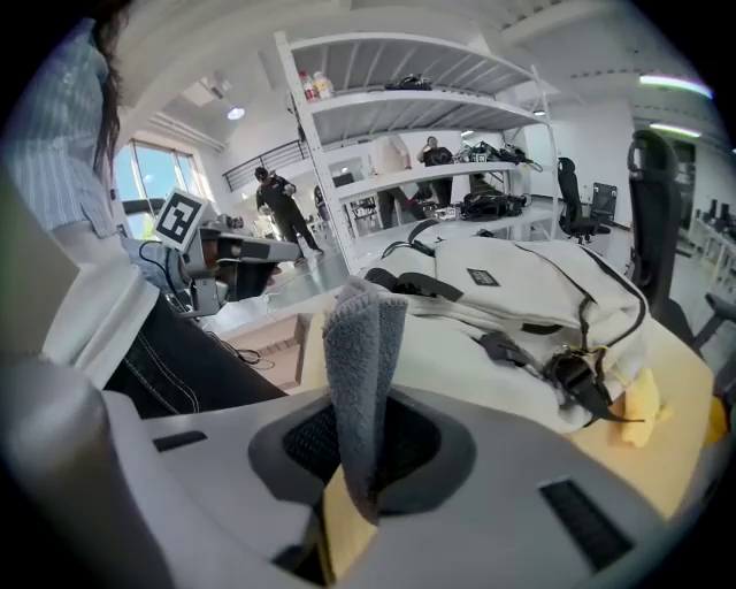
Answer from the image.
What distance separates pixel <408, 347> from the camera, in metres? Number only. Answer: 0.125
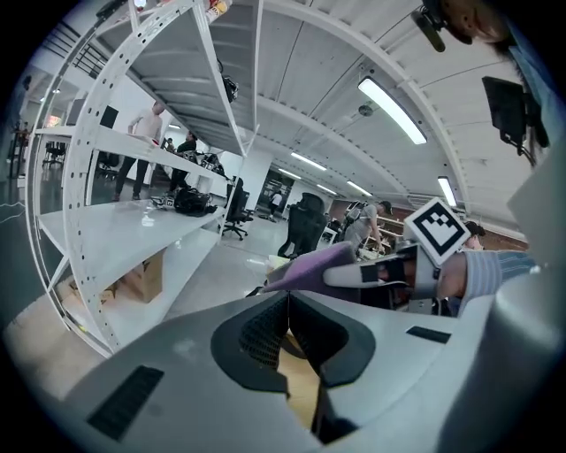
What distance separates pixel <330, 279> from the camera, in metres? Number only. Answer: 0.178
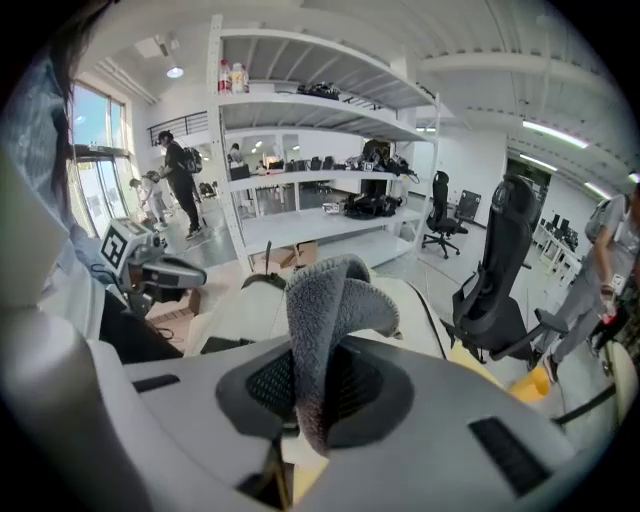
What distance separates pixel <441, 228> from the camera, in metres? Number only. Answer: 1.792
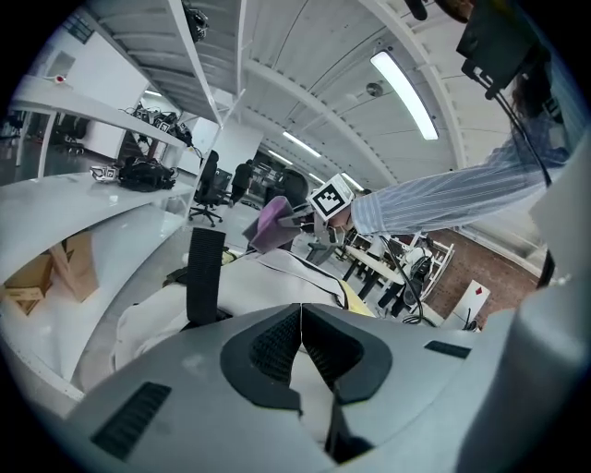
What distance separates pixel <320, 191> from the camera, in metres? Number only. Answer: 0.283
